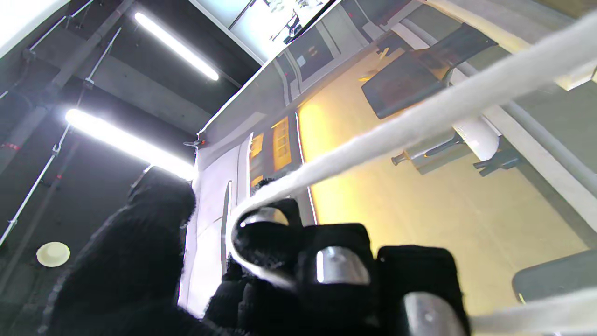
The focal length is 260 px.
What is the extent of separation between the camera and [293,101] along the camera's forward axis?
0.842 m

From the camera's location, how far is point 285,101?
0.872 metres

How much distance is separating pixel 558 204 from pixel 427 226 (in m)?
0.160

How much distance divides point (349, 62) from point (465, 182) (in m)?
0.497

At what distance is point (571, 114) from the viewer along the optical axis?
14.09 inches

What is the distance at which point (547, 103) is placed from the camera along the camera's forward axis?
382mm

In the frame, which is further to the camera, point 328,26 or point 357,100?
point 328,26

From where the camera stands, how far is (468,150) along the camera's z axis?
0.424 metres

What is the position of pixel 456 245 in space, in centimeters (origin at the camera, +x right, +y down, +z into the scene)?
(25.1, 9.6, 37.9)

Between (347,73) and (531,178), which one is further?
(347,73)

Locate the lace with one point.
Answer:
(419,117)

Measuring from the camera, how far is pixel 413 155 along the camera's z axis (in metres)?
0.482

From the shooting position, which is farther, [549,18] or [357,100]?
[357,100]

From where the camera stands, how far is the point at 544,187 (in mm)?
340

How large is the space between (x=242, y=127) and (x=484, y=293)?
86.7 centimetres

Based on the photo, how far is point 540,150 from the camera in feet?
1.184

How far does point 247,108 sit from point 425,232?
2.708 feet

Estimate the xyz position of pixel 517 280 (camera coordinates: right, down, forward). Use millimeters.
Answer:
(289, 125, 318)
